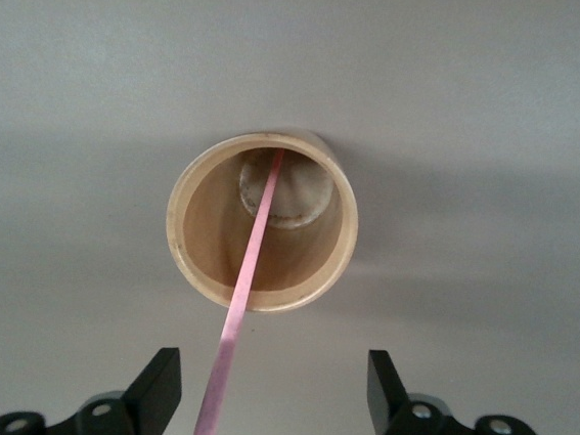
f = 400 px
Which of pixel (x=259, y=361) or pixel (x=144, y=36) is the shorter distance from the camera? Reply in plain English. Pixel (x=144, y=36) is closer to the camera.
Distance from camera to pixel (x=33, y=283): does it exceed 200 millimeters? Yes.
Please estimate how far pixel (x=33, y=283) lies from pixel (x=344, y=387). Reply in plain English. Approximately 272 millimeters.
